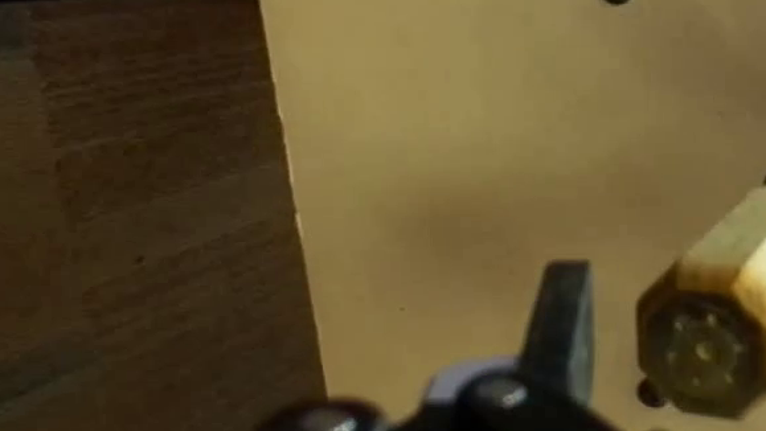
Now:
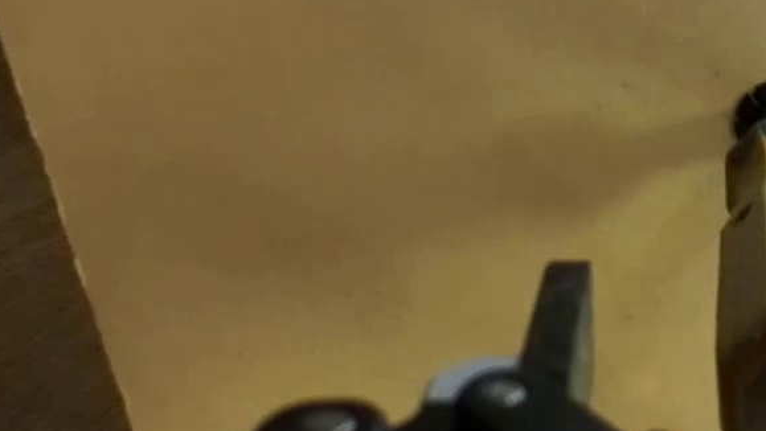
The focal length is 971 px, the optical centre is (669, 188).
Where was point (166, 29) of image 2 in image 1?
[375, 39]
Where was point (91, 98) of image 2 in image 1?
[320, 89]
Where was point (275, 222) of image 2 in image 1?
[438, 202]
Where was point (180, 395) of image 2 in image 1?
[356, 337]
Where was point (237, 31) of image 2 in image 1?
[425, 44]
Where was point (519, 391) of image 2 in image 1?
on the gripper
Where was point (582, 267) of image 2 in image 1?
on the gripper
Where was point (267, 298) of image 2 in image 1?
[427, 264]
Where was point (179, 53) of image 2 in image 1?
[382, 58]
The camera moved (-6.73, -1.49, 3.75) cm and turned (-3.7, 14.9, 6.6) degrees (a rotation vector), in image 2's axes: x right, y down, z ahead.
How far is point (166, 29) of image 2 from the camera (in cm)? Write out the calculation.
Match in image 1: (375, 39)
Lens distortion: small
Corrected for the turn = (375, 39) rotated by (3.7, -14.9, -6.6) degrees = (41, 6)
Parallax in x = 41 − 166 = -125 px
Pixels from centre = 41 − 669 = -628 px
Depth = (focal length × move right − pixels from centre × move ahead) / parallax = (971 × (-6.73) − (-628) × 3.75) / (-125) = (-6534.83 − (-2355)) / (-125) = -4179.83 / (-125) = 33.4 cm
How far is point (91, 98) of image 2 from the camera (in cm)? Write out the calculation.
Match in image 1: (320, 89)
Lens distortion: small
Corrected for the turn = (320, 89) rotated by (3.7, -14.9, -6.6) degrees = (-22, 69)
Parallax in x = -22 − 91 = -113 px
Pixels from centre = -22 − 669 = -691 px
Depth = (focal length × move right − pixels from centre × move ahead) / parallax = (971 × (-6.73) − (-691) × 3.75) / (-113) = (-6534.83 − (-2591.25)) / (-113) = -3943.58 / (-113) = 34.9 cm
